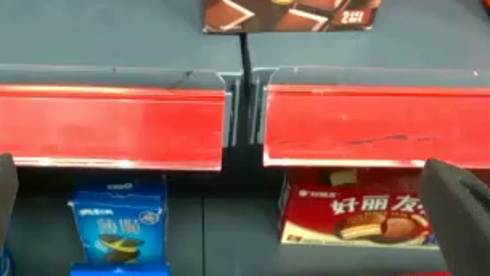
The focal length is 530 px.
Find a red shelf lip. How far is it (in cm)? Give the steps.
Pixel: (338, 125)
Opposite edges: (482, 168), (483, 87)
Apparent size = sqrt((483 - 482)^2 + (168 - 87)^2) = 81 px
Real size: about 4.2 cm
Distance = focal length * real size / apparent size = 530 * 4.2 / 81 = 27.5 cm
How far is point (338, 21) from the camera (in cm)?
27.2
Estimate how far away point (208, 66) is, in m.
0.260
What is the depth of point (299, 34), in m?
0.274
